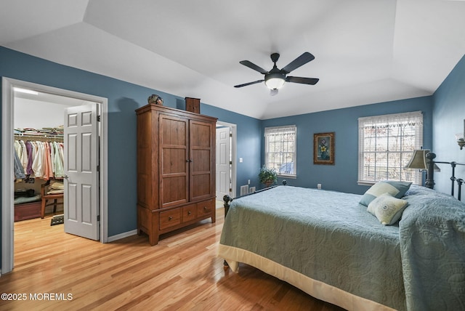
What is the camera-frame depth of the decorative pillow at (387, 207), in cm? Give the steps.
Opposite edges: (405, 199), (382, 224)
Actual size parallel to the image plane ~ 28.2 cm
Apparent size = sqrt((405 - 382)**2 + (224 - 199)**2) = 34 px
Focal length ~ 180 px
Distance = focal length * actual size / apparent size = 180 * 28.2 / 34 = 149.3 cm
